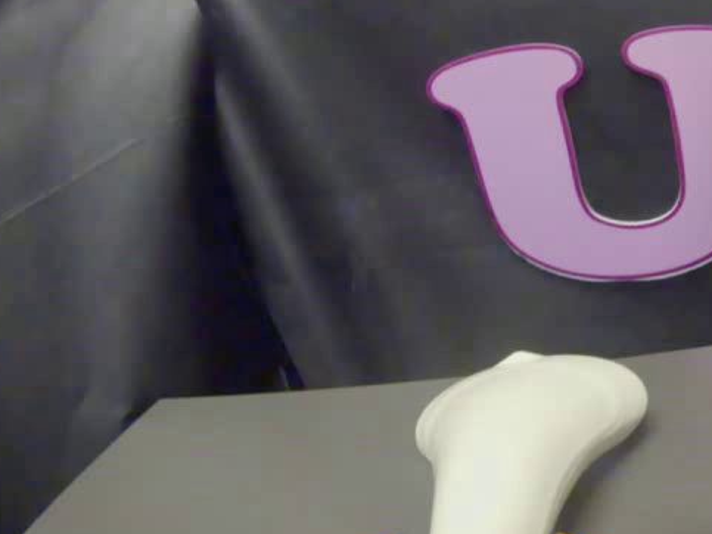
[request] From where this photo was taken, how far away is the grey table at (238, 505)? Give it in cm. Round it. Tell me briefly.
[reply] Depth: 22 cm.
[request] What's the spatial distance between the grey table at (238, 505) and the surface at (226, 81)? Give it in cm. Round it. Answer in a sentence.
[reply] It's about 45 cm.
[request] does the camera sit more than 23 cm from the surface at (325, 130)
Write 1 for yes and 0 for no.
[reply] 1
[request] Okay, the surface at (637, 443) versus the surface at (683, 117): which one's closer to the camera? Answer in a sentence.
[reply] It's the surface at (637, 443).
